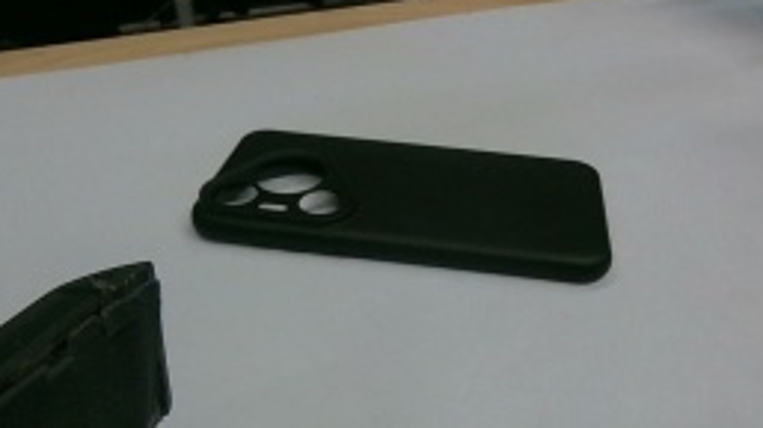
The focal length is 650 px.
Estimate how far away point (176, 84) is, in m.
0.357
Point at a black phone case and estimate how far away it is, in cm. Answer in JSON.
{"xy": [411, 206], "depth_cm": 25.9}
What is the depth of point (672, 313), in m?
0.233
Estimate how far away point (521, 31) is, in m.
0.444
